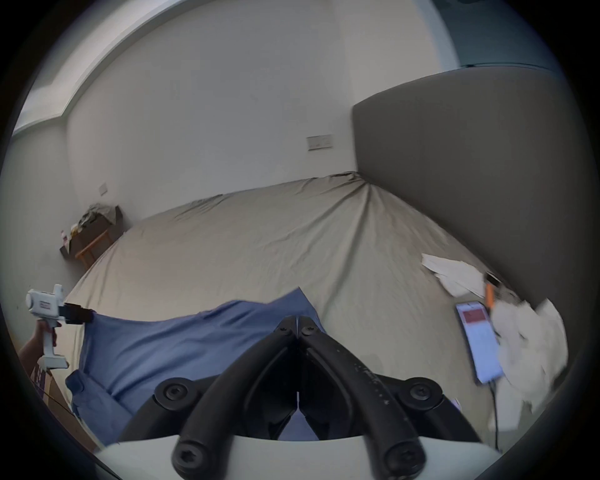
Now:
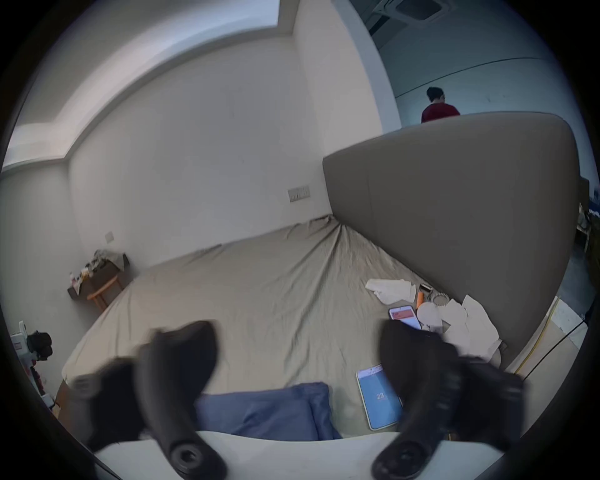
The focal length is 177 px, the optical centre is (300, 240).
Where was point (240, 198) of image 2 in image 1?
[249, 142]
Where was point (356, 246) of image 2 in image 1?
[393, 208]
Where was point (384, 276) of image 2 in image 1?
[440, 252]
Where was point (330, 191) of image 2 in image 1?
[359, 143]
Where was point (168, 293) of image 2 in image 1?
[150, 249]
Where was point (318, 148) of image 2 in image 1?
[346, 95]
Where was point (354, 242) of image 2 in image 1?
[389, 203]
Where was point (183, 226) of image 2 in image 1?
[181, 173]
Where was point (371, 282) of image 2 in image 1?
[428, 258]
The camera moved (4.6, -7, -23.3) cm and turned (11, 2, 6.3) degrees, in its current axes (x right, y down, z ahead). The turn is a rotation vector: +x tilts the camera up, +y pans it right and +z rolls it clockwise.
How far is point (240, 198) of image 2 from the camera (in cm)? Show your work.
Same point in image 1: (249, 142)
Lens distortion: too large to triangulate
Depth ≈ 139.5 cm
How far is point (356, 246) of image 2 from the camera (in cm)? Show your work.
Same point in image 1: (393, 208)
Lens distortion: too large to triangulate
Depth ≈ 89.9 cm
